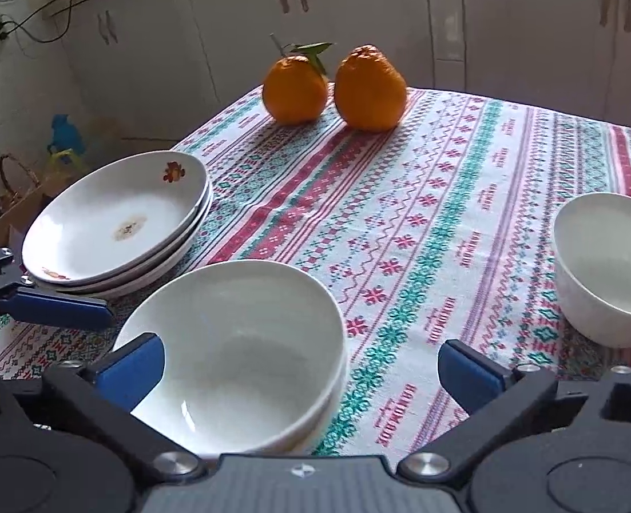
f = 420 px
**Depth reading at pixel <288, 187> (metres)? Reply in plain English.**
0.391m from the camera.

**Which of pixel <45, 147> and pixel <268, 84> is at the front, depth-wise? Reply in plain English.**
Going with pixel <268, 84>.

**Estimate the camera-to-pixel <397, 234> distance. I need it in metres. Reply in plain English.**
Close to 0.324m.

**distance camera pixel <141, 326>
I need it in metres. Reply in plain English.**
Somewhere near 0.204m.

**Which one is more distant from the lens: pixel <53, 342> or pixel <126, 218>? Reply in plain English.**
It's pixel <126, 218>.

